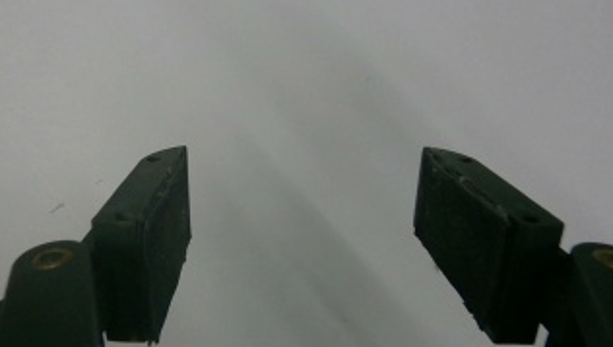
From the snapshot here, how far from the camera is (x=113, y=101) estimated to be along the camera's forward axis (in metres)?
0.171

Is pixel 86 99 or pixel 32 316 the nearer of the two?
pixel 32 316

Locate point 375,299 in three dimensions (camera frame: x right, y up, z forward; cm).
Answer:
(2.7, -5.0, 17.4)

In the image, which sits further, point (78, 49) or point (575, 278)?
point (78, 49)

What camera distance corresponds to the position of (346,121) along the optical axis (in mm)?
185

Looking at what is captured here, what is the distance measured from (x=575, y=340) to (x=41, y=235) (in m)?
0.171

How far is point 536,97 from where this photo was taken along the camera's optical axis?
0.650 ft

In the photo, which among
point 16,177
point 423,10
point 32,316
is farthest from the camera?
point 423,10

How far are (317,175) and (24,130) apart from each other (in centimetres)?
12.4

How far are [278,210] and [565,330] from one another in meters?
0.116

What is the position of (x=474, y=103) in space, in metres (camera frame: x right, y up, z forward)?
(0.074, 0.031, 0.194)

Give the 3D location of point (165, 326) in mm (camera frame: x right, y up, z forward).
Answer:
(-55, -59, 161)

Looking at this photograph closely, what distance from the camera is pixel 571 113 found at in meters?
0.199

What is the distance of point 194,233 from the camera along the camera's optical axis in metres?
0.168

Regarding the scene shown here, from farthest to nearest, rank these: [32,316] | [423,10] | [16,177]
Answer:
[423,10] → [16,177] → [32,316]

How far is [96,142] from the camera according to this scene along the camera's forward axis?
168mm

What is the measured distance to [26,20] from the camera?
0.171 meters

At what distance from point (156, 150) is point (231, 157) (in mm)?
32

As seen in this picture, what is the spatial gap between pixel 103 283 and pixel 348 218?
12.0cm

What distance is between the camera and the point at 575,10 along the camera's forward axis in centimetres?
20.8

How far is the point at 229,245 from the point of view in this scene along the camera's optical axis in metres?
0.169

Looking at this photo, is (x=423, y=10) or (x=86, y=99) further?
(x=423, y=10)

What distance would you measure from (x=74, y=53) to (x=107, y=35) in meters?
0.016
